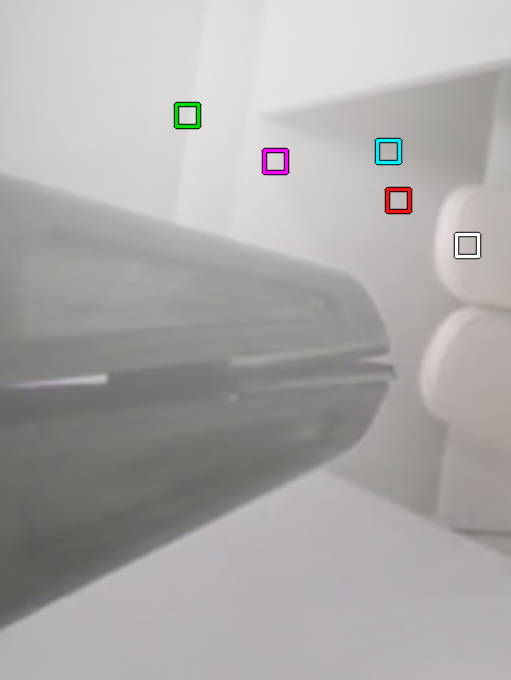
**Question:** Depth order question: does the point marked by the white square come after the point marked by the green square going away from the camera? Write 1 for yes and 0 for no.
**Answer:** 0

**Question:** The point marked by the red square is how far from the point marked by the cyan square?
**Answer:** 0.043 m

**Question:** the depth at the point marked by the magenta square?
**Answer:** 0.882 m

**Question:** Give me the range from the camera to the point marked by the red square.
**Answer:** 0.928 m

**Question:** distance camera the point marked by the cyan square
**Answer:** 0.923 m

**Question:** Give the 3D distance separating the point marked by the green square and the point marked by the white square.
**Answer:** 0.395 m

